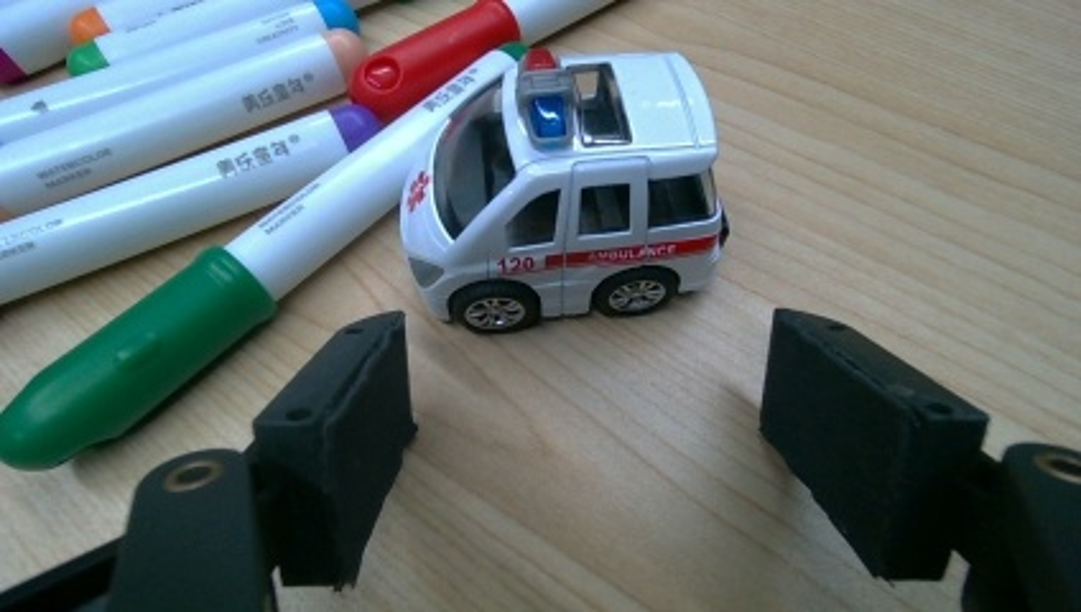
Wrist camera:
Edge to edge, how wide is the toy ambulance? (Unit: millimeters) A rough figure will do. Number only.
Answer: 57
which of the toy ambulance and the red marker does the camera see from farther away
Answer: red marker
